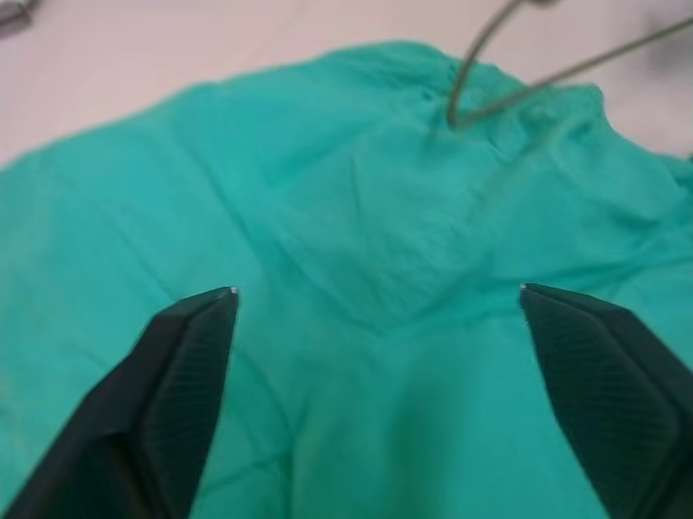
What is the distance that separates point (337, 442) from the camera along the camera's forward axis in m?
0.172

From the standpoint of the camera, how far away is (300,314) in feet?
0.636

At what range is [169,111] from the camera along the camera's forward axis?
0.855 ft

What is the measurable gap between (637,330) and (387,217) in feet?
0.494

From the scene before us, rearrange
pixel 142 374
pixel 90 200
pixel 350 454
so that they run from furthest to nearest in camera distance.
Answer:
pixel 90 200, pixel 350 454, pixel 142 374

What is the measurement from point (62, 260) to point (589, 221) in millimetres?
254

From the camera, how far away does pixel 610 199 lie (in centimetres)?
20.1

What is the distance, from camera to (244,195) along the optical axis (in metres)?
0.233

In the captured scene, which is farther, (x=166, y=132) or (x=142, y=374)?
(x=166, y=132)

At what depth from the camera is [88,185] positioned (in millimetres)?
230

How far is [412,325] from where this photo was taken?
19.2cm

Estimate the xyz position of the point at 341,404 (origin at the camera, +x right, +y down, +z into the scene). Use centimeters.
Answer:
(-0.2, 6.0, 17.7)

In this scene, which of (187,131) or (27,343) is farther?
(187,131)

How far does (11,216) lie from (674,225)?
33.8cm

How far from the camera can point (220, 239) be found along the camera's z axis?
0.680 ft

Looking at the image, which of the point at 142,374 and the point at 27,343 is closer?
the point at 142,374

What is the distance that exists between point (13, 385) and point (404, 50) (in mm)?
285

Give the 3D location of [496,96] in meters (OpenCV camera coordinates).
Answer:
(0.093, -0.103, 0.263)

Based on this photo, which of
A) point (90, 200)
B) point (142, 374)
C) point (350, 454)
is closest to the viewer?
point (142, 374)

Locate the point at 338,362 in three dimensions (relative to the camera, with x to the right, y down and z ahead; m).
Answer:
(-0.003, 0.044, 0.184)

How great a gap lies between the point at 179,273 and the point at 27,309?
0.071 meters

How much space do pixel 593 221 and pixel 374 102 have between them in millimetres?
149

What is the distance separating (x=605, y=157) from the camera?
0.698 ft
